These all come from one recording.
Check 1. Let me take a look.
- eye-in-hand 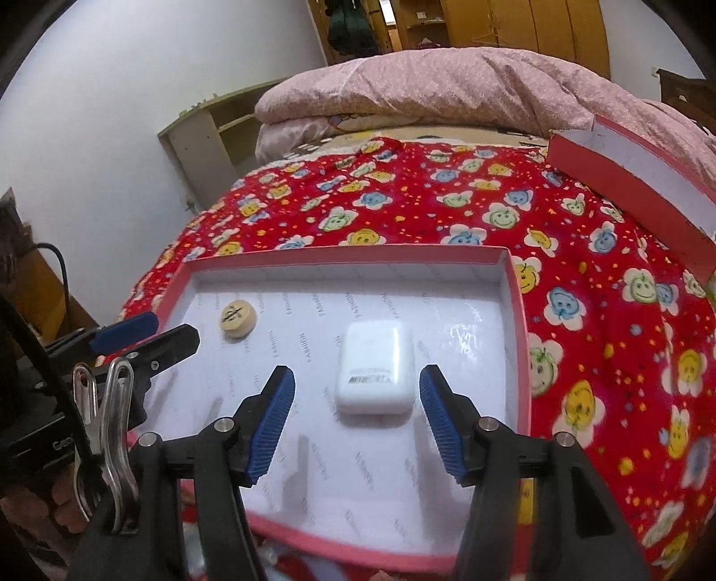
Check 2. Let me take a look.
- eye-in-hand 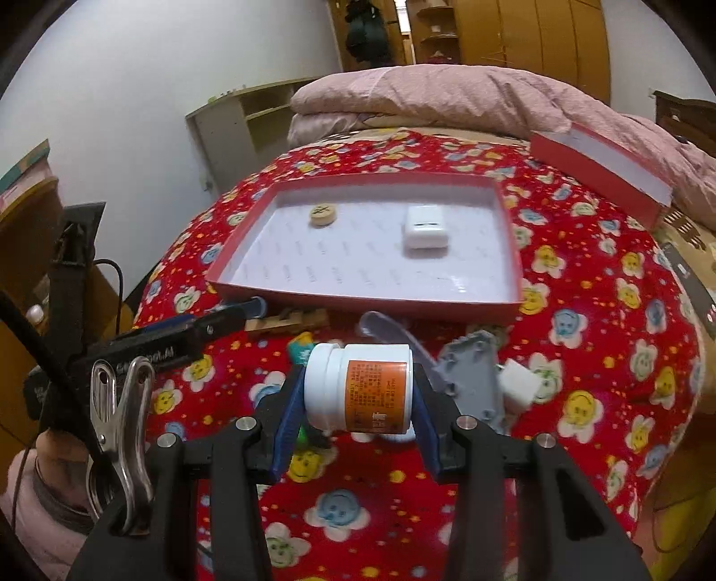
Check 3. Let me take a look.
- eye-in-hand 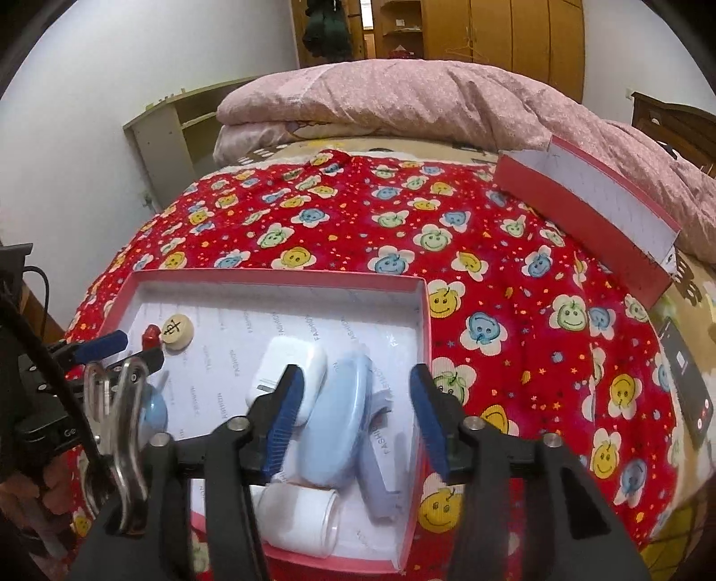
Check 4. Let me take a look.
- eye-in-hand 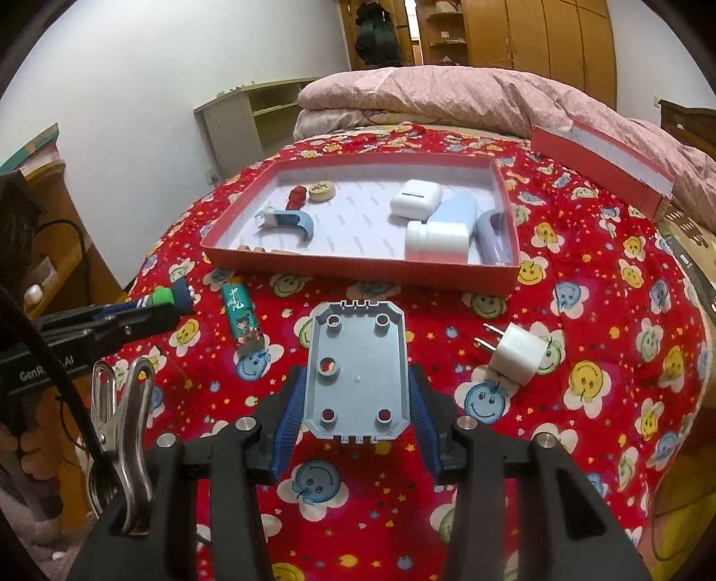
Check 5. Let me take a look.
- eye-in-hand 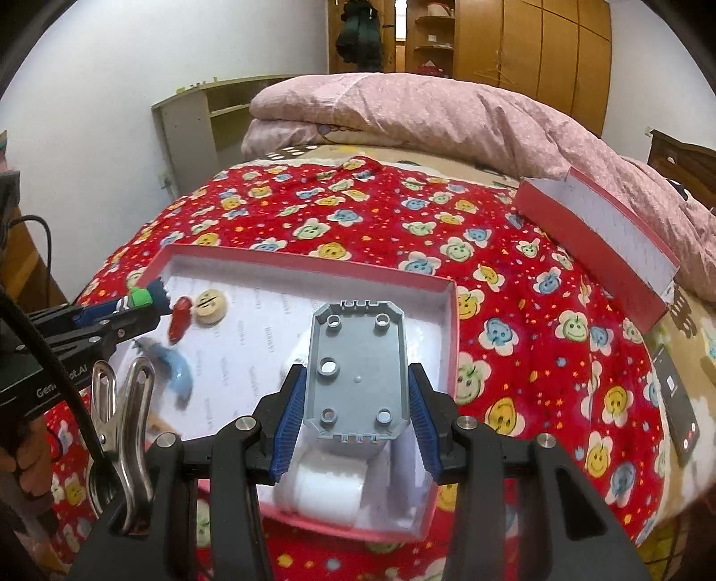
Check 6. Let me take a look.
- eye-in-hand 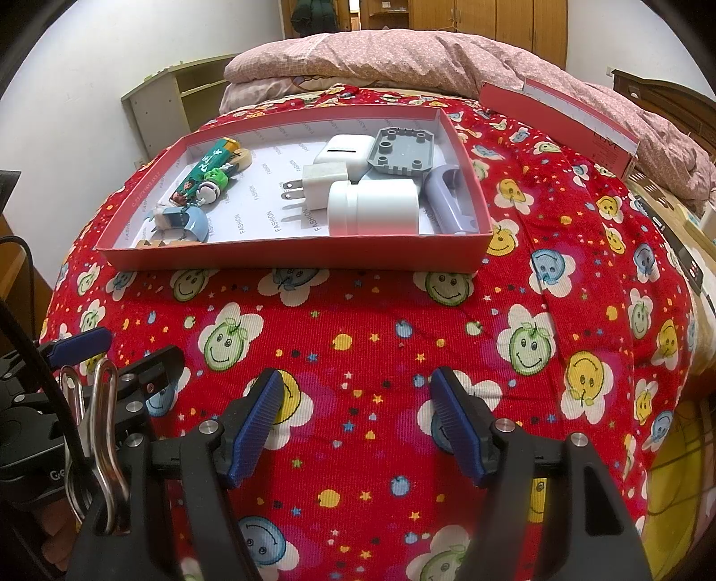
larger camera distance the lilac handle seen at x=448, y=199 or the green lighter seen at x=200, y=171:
The green lighter
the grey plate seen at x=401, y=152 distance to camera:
17.9 cm
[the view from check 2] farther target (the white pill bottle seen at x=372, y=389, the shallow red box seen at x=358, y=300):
The shallow red box
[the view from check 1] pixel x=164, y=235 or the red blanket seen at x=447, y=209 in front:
The red blanket seen at x=447, y=209
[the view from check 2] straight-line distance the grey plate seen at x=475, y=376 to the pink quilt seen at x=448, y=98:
77.5 cm
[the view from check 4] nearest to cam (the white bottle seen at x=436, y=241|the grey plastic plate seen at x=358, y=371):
The grey plastic plate
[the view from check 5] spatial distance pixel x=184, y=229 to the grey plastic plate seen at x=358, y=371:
34.0 cm
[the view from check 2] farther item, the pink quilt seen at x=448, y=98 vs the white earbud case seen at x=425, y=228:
The pink quilt
